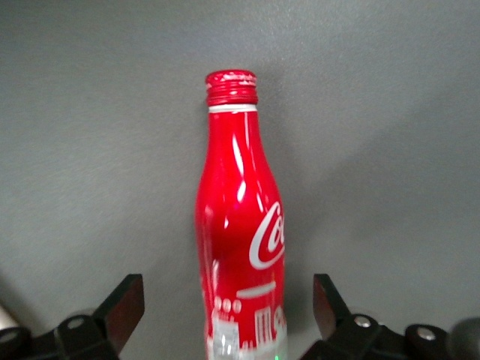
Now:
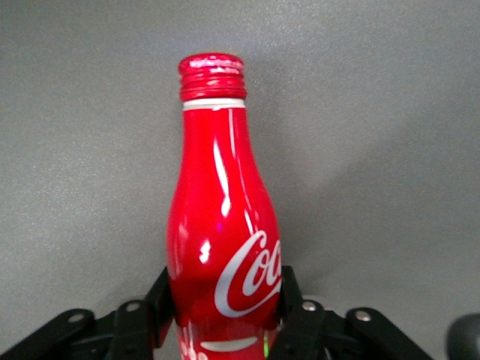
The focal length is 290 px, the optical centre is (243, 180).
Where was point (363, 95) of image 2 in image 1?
[360, 97]
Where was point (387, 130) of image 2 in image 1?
[382, 128]
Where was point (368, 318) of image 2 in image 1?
on the gripper
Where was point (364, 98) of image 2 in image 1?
[362, 99]
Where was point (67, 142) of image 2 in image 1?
[99, 136]
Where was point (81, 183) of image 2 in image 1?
[111, 172]
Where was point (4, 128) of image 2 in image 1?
[46, 124]
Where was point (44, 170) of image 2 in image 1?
[79, 161]
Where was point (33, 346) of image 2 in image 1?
on the gripper
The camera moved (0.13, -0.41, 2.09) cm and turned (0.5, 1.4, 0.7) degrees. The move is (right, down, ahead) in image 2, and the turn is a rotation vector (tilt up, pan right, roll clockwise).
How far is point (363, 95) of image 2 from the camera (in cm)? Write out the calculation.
Same point in image 1: (360, 97)
Lens distortion: small
Corrected for the turn = (360, 97) rotated by (-0.5, -1.4, -0.7) degrees = (351, 99)
Parallax in x = 351 - 363 = -12 px
Pixels from centre = 351 - 243 = 108 px
Depth = (focal length * move right - pixels from centre * move ahead) / parallax = (290 * 0.13 - 108 * 2.09) / (-12) = (37.7 - 225.72) / (-12) = -188.02 / (-12) = 15.7 cm
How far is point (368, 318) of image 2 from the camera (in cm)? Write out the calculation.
Same point in image 1: it moves with the camera, so can't triangulate
Depth by eye ≈ 9.6 cm
